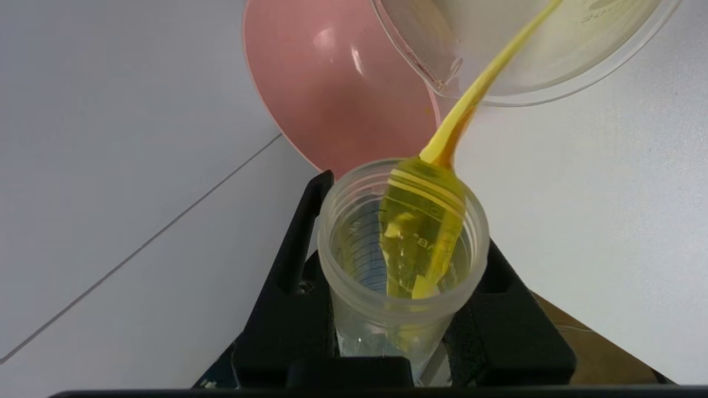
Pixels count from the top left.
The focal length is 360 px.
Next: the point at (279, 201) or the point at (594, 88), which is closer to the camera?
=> The point at (594, 88).
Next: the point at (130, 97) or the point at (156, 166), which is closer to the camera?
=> The point at (130, 97).
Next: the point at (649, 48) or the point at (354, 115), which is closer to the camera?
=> The point at (649, 48).
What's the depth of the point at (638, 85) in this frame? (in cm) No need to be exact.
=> 18 cm.
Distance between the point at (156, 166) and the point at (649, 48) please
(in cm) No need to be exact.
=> 34 cm.
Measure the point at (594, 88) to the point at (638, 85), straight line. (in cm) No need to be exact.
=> 2 cm.
